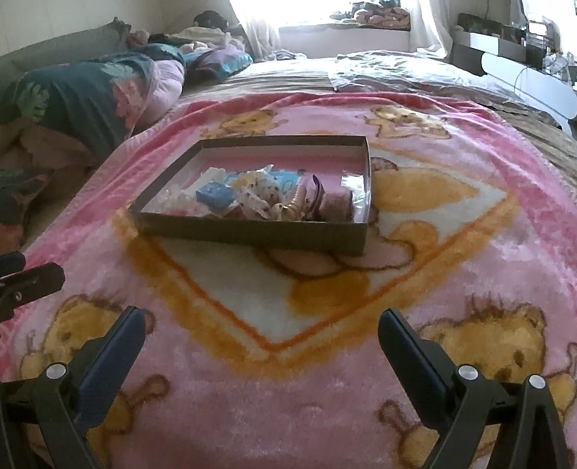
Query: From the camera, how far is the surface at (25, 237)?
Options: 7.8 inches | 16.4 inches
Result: 16.4 inches
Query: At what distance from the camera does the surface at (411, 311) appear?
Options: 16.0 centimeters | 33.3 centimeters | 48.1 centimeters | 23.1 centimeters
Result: 23.1 centimeters
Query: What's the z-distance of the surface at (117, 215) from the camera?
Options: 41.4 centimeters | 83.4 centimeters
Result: 41.4 centimeters
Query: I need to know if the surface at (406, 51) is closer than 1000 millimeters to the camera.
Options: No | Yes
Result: No
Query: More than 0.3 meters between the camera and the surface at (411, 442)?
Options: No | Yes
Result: No
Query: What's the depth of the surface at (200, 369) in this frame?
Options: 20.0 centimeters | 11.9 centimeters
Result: 20.0 centimeters
